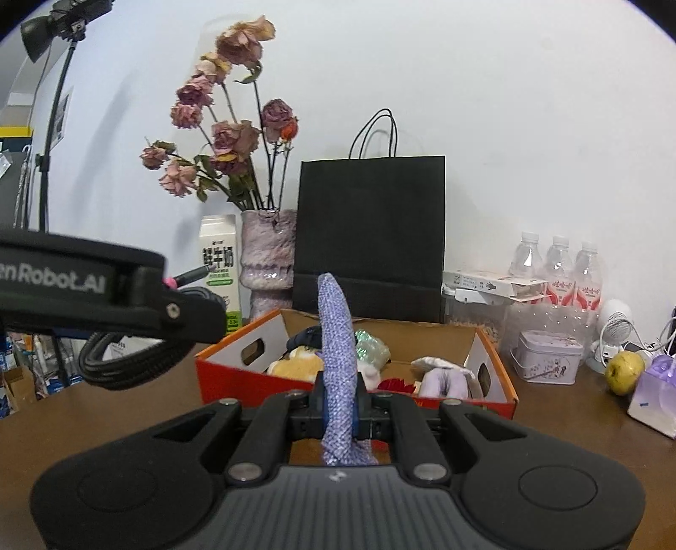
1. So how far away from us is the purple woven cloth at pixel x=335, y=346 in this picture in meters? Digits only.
0.126
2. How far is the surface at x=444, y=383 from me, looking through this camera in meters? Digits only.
0.328
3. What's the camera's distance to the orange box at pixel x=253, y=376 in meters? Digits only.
0.298
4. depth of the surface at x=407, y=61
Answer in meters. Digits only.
0.493
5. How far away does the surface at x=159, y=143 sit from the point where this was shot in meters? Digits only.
0.537
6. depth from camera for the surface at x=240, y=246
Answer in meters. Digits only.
0.587
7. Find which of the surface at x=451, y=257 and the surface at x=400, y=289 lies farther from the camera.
surface at x=451, y=257
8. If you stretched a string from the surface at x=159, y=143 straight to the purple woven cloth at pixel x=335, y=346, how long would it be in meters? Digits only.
0.678
